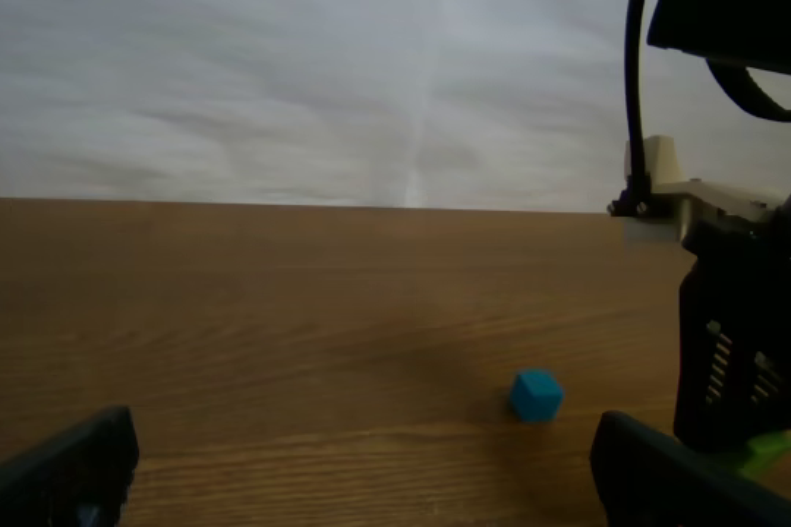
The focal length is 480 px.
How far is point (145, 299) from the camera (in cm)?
42.2
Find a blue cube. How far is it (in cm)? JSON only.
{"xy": [533, 394], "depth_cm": 34.5}
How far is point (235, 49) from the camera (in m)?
0.534
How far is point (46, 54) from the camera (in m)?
0.494
